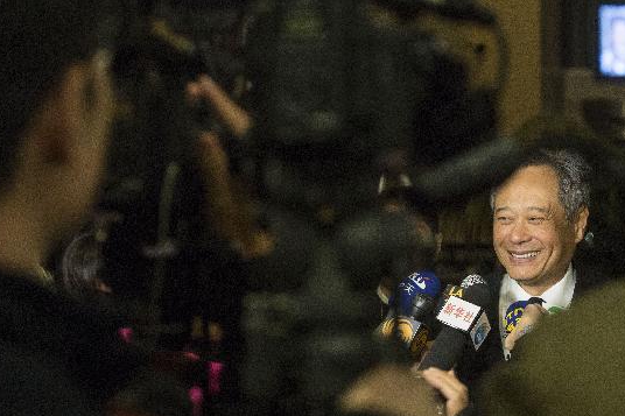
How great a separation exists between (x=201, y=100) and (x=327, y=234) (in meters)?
0.26

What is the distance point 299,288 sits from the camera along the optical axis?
1161mm

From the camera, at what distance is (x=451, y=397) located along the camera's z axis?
2162 millimetres

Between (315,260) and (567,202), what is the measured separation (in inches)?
64.8

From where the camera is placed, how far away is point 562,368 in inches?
37.7

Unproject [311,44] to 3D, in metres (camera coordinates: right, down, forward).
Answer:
(0.00, -0.14, 1.16)

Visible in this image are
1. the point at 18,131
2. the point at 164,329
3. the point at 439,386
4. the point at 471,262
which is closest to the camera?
the point at 18,131

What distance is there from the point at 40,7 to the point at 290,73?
0.32m

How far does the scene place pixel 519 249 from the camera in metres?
2.65

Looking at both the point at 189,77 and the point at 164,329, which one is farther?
the point at 164,329

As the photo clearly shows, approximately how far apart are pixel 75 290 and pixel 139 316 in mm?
1475

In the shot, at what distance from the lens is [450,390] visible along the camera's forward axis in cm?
218

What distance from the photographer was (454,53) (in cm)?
123

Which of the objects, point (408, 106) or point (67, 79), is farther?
point (408, 106)

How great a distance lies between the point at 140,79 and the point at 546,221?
1.51 metres

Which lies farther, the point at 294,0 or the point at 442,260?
the point at 442,260

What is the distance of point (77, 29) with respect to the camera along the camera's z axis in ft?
3.04

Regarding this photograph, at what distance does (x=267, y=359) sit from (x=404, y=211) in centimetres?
20

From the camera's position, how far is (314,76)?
1158 millimetres

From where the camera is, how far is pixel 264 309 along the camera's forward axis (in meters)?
1.17

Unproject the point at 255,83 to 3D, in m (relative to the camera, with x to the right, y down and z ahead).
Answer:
(-0.05, -0.11, 1.21)

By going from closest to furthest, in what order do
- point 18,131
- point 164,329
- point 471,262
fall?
point 18,131, point 164,329, point 471,262

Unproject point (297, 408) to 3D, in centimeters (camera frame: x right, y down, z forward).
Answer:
(-1, 19, 123)
